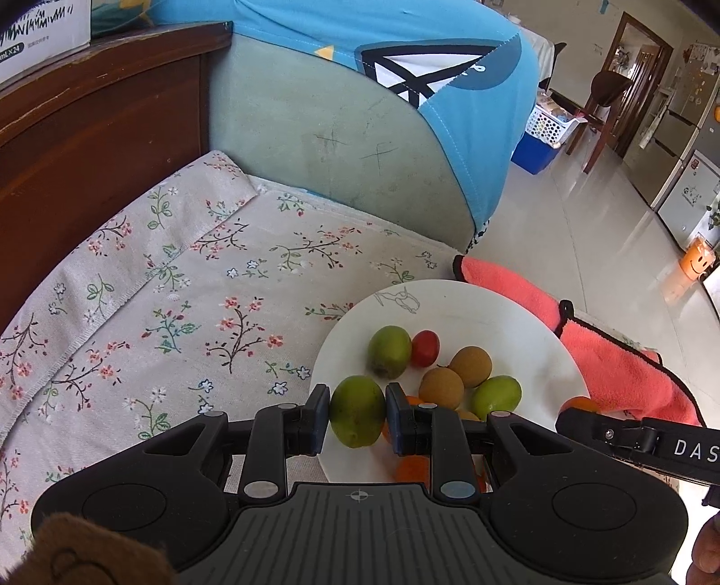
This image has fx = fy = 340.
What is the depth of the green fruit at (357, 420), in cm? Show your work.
Real size ≈ 3.2 cm
Endpoints: (357, 375), (357, 447)
Apparent size = 447 − 375 = 72 px
Depth = focal length × real size ÷ apparent size = 340 × 3.2 ÷ 72 = 15.1 cm
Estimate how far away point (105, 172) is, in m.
0.197
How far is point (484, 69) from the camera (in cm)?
20.5
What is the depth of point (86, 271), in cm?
18.5
